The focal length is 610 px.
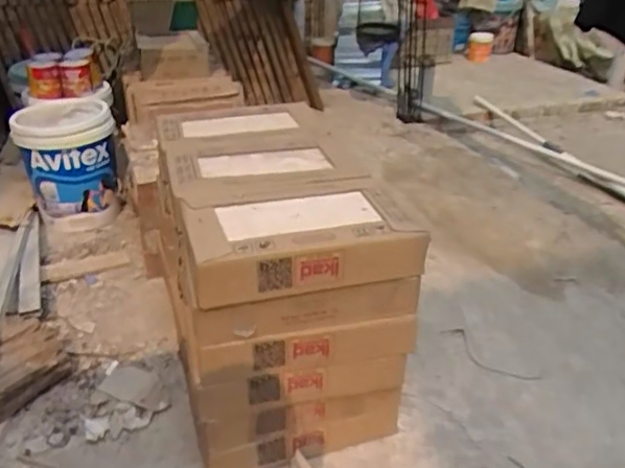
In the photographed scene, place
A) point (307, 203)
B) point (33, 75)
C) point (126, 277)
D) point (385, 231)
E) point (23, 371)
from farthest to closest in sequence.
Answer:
point (33, 75)
point (126, 277)
point (23, 371)
point (307, 203)
point (385, 231)

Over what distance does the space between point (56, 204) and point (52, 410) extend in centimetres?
91.8

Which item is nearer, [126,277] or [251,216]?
[251,216]

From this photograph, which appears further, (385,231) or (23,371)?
(23,371)

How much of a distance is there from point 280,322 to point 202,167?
437mm

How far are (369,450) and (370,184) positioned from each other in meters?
0.577

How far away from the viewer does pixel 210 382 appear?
44.36 inches

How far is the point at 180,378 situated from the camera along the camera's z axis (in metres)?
1.518

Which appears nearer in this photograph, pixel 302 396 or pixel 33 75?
pixel 302 396

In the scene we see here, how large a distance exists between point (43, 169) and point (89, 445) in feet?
3.571

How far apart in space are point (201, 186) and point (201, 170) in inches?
4.20

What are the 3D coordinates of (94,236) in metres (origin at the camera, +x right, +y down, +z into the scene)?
(-0.761, 0.009, 2.140)

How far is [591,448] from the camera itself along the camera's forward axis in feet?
4.390

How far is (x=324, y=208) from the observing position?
1.206m

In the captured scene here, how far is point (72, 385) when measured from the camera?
1511mm

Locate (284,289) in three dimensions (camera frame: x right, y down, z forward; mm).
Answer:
(-48, 97, 1067)

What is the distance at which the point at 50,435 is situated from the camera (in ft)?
4.505

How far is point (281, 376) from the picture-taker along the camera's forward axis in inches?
45.66

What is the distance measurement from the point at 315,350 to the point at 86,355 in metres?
0.743

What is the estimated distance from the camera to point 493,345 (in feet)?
5.417

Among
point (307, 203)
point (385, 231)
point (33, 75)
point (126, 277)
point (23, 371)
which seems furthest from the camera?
point (33, 75)

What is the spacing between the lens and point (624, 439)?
1.364 metres

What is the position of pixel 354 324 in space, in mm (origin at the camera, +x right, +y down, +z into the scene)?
(80, 171, 1160)
